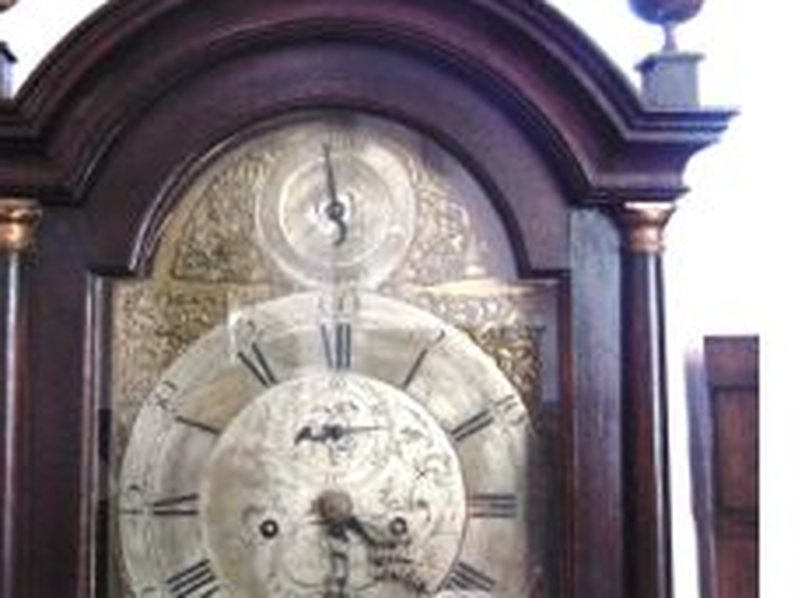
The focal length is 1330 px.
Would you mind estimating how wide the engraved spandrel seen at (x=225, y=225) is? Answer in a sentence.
Side to side, the width of the engraved spandrel seen at (x=225, y=225) is about 2.3 inches.

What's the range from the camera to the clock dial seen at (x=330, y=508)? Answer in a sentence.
The distance between the lens and the clock dial seen at (x=330, y=508) is 35.8 inches.

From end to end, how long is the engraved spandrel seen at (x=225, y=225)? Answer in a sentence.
The physical length of the engraved spandrel seen at (x=225, y=225) comes to roughly 4.0 inches.

